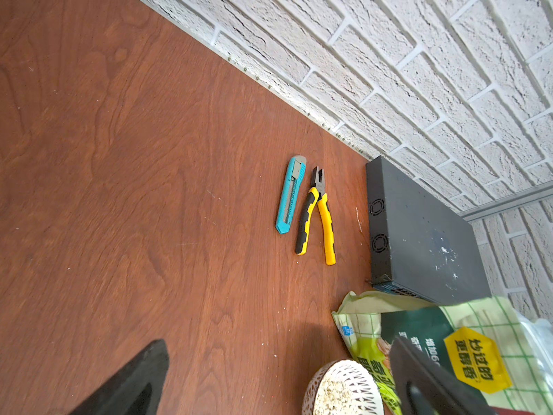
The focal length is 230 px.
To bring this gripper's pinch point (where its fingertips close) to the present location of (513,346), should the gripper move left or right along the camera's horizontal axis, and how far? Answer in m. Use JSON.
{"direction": "right", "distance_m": 0.212}

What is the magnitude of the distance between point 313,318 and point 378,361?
0.097 metres

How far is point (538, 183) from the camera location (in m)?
0.640

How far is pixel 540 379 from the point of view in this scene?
7.19 inches

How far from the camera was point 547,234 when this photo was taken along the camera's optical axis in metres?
0.611

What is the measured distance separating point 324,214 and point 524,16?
42.7 centimetres

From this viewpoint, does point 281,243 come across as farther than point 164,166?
Yes

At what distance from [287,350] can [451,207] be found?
0.768m

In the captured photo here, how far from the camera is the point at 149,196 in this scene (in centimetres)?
28.1

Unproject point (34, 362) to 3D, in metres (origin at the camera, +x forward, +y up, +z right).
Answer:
(0.187, -0.117, -0.195)

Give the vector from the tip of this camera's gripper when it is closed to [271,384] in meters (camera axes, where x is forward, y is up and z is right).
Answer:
(0.183, -0.148, -0.008)

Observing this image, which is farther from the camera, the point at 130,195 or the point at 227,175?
the point at 227,175

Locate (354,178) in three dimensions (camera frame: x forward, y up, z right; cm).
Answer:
(53.5, 6.2, 18.1)

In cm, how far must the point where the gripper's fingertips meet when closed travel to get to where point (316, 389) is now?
20.7

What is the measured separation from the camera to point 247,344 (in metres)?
0.279

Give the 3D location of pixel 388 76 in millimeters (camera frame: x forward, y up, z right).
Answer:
(463, 243, 222)

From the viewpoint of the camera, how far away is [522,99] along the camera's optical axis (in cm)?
46.8

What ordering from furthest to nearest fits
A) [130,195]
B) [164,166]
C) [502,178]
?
[502,178], [164,166], [130,195]

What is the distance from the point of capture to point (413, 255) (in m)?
0.471

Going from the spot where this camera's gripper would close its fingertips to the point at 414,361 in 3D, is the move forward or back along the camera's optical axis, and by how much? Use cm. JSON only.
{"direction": "back", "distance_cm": 1.8}

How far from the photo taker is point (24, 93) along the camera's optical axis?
0.829 feet

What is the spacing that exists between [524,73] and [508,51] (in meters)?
0.064

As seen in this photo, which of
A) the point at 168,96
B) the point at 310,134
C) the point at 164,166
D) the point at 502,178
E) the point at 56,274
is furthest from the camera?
the point at 502,178

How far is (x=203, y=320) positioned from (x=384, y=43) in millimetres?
504

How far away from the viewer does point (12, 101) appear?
0.803 feet

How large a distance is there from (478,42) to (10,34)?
2.165 feet

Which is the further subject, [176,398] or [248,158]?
[248,158]
